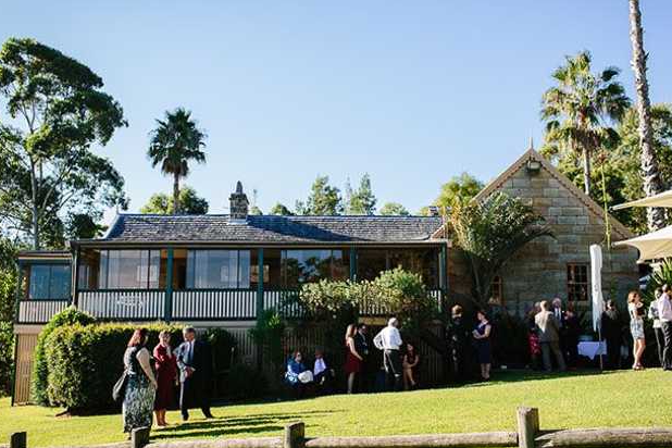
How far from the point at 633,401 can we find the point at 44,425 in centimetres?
1108

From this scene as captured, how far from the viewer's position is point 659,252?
1421 centimetres

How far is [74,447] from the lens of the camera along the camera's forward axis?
7437 mm

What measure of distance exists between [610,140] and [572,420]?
22338mm

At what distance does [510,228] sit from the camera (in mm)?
22880

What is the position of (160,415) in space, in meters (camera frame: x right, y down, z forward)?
(-2.91, 3.19, 13.08)

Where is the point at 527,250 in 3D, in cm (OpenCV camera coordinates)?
(585, 81, 2378)

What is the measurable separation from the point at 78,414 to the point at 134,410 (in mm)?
6566

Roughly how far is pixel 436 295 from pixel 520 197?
4.53 m

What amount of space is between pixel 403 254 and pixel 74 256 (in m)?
9.98

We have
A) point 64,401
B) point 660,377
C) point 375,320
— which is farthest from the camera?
point 375,320

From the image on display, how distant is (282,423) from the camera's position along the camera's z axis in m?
12.2

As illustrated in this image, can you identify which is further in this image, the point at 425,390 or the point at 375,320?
the point at 375,320

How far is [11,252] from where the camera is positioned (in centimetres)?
3785

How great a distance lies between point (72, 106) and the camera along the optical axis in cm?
3853

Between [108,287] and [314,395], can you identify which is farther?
[108,287]

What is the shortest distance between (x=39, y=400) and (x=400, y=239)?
1155cm

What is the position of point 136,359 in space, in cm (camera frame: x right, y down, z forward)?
(-300, 204, 1186)

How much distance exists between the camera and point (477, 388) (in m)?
15.1

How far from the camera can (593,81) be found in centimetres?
2931

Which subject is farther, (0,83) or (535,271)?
(0,83)

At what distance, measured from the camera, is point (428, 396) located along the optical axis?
14.3 metres

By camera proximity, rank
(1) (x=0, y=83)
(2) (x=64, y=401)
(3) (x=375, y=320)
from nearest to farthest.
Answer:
(2) (x=64, y=401), (3) (x=375, y=320), (1) (x=0, y=83)
